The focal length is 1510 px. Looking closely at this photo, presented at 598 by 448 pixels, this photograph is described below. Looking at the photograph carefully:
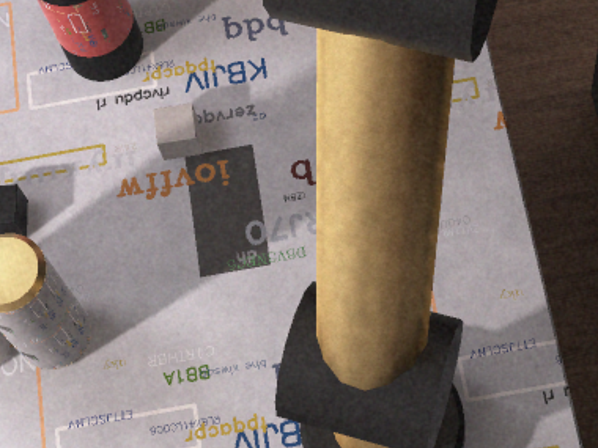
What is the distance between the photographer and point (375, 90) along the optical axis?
2.168 feet

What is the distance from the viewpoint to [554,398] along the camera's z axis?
1028mm

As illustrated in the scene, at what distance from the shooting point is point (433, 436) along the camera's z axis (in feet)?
2.878

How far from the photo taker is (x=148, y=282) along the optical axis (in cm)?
109.0

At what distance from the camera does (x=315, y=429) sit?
39.42 inches

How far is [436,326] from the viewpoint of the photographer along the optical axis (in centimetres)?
85.7

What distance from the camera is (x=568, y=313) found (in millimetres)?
1878
